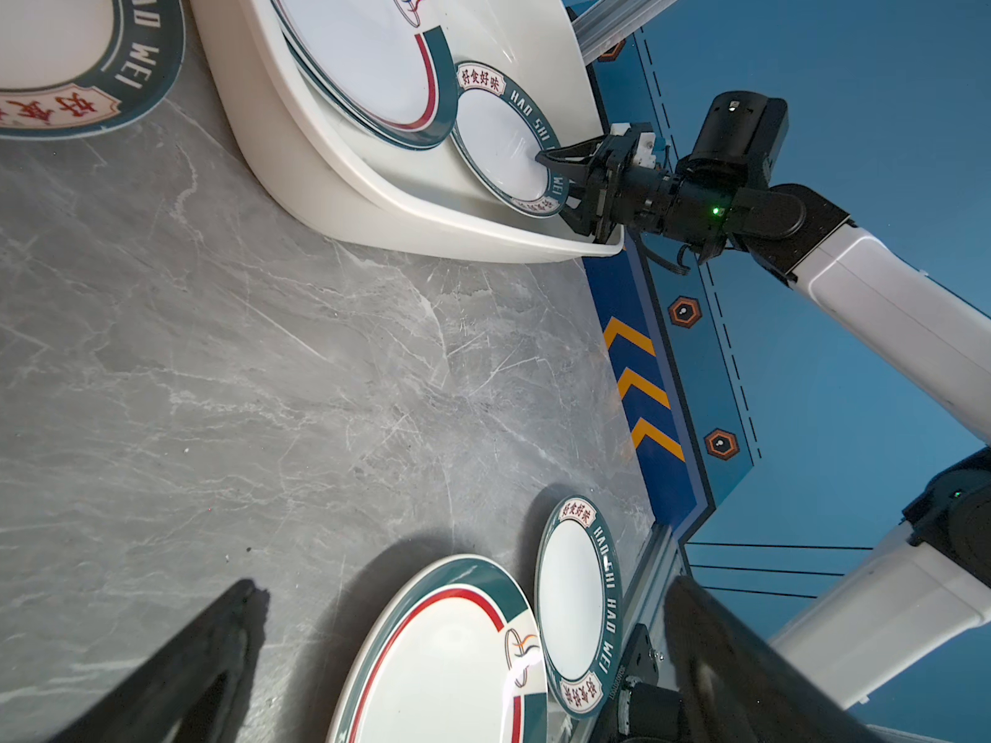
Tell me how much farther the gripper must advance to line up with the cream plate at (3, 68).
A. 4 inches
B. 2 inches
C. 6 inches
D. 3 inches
C
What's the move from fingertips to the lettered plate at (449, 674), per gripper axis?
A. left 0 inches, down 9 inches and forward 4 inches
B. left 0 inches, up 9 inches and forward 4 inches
A
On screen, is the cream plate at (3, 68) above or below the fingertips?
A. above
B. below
A
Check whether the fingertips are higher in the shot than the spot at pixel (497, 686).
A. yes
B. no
A
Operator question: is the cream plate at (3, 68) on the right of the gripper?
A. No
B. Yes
A
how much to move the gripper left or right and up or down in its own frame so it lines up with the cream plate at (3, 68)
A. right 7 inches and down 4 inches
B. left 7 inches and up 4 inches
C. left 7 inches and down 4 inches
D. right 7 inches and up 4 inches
B
